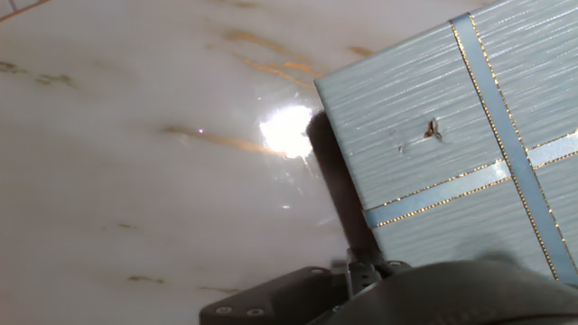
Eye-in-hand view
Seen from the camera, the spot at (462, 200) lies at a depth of 7.7 in.
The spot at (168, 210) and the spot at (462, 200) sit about 7.0 in from each other.
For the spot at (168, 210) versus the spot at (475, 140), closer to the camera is the spot at (475, 140).
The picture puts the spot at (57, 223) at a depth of 10.5 in.
